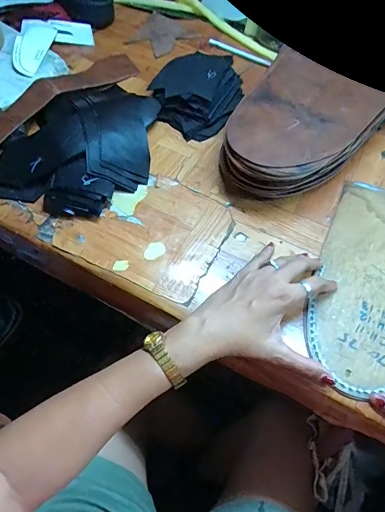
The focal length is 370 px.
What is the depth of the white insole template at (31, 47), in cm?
63.4
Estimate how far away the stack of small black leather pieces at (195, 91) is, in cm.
58.7
